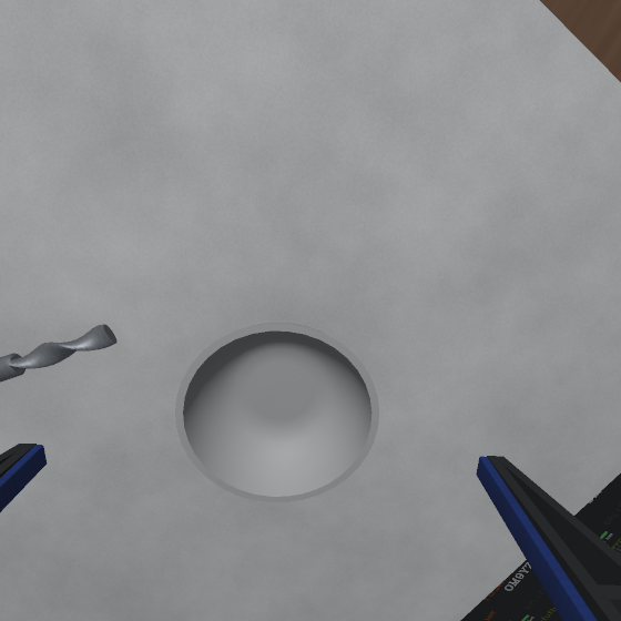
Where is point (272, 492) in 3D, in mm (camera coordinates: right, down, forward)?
(-16, 76, 166)

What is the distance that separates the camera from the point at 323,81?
14.5 cm

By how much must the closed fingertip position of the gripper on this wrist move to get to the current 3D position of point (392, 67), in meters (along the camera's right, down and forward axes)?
(0.039, -0.119, 0.064)

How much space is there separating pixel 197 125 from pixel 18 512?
202 mm

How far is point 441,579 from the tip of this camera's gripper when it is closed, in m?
0.197

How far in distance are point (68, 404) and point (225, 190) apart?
12.0cm

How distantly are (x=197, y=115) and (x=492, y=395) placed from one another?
173mm

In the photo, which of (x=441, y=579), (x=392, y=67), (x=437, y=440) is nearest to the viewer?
(x=392, y=67)

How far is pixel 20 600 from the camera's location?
0.211 m

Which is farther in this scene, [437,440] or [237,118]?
[437,440]

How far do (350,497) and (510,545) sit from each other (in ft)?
0.305

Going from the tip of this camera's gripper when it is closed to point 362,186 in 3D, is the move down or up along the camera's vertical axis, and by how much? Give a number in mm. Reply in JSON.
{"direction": "up", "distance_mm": 79}

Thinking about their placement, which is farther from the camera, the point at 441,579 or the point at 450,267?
the point at 441,579

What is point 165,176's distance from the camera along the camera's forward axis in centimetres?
15.2

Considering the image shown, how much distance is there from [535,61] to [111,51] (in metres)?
0.153

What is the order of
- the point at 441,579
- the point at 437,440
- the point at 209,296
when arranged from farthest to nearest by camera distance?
the point at 441,579
the point at 437,440
the point at 209,296

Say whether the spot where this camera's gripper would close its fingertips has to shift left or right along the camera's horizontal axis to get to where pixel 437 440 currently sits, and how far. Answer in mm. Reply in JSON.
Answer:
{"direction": "right", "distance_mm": 71}

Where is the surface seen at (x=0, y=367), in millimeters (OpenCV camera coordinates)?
(-127, 23, 162)

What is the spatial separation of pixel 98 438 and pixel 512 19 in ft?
0.788

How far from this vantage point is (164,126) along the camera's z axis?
147 mm

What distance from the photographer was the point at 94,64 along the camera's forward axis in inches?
5.54

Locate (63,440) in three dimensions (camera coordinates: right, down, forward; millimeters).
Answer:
(-115, 60, 184)

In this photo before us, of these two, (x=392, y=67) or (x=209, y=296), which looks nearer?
(x=392, y=67)

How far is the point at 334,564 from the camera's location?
0.693 feet

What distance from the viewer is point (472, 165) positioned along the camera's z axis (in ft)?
0.509

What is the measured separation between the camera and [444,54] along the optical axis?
14.4 cm

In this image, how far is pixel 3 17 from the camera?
5.35 inches
